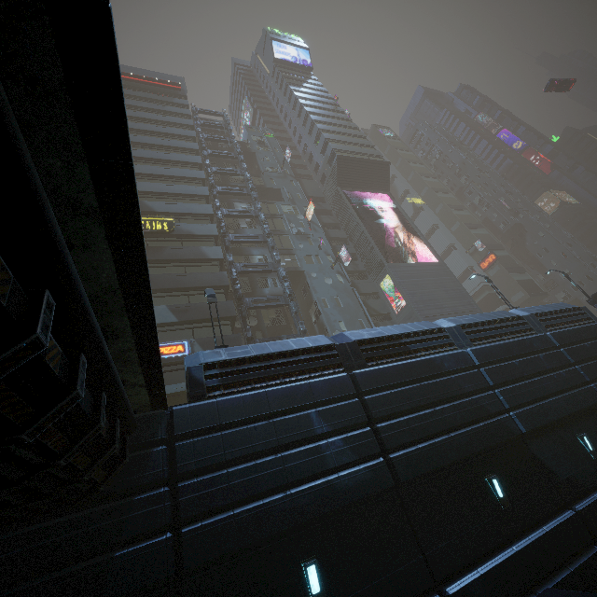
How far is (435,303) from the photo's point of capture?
32125 millimetres

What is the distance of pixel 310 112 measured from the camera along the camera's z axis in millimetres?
49375

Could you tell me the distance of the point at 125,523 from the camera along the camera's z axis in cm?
661

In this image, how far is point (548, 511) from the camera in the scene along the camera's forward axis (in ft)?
31.9

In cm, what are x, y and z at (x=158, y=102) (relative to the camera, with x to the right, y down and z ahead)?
(-1897, -2654, 4034)

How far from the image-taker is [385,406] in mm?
10211

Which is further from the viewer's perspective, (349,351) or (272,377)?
(349,351)

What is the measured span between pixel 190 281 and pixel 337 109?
1859 inches

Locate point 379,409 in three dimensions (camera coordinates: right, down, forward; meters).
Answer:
(2.72, 3.73, 10.08)

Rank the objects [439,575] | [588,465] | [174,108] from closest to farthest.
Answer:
[439,575] < [588,465] < [174,108]

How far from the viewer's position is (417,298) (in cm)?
3189

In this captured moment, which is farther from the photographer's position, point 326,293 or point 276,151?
point 276,151

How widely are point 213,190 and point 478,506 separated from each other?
32.9 m

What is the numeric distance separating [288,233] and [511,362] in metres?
26.2

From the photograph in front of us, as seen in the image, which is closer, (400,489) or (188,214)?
(400,489)

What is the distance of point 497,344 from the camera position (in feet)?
45.2

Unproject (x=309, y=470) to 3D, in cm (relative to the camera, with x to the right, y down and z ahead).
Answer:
(30, 479, 830)

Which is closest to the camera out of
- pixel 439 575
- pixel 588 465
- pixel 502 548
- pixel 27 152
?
pixel 27 152

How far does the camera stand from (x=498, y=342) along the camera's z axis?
13977mm

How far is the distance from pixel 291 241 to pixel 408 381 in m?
25.7

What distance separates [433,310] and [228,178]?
29.5 meters

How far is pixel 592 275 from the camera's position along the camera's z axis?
54719mm

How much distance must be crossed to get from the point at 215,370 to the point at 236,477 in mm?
3273
